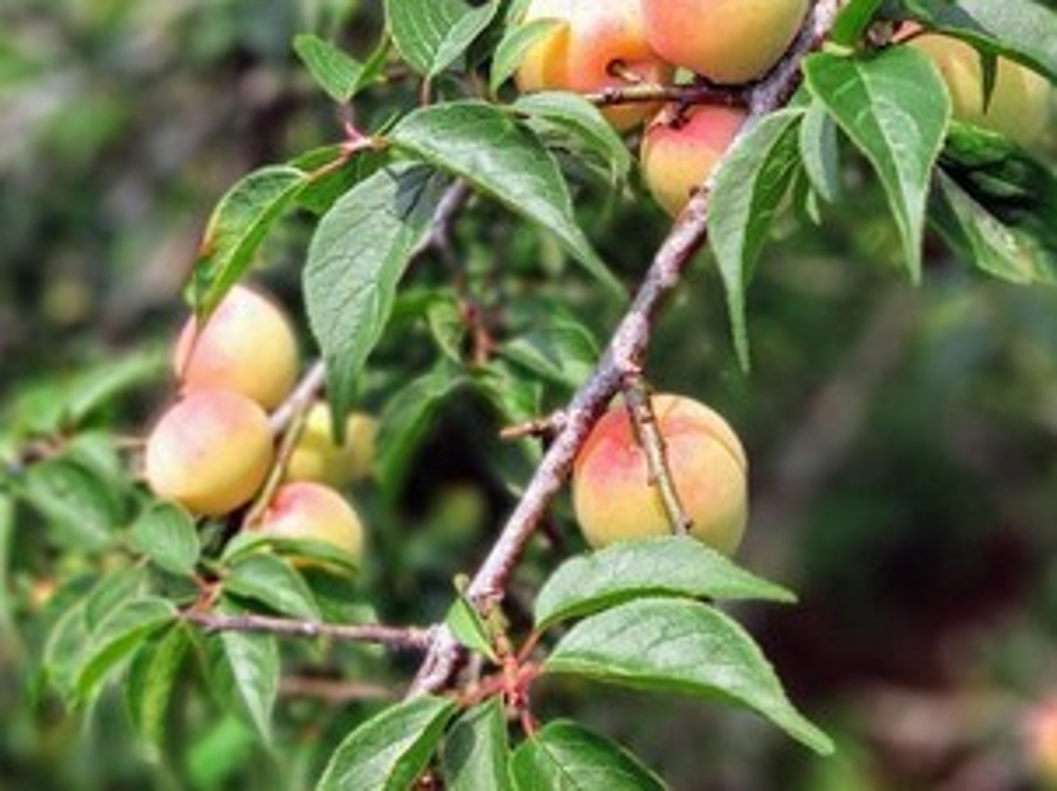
Query: What depth does the camera see the green leaf near (x=680, y=659) at? Report lengths in inches. Number only.
Result: 18.3
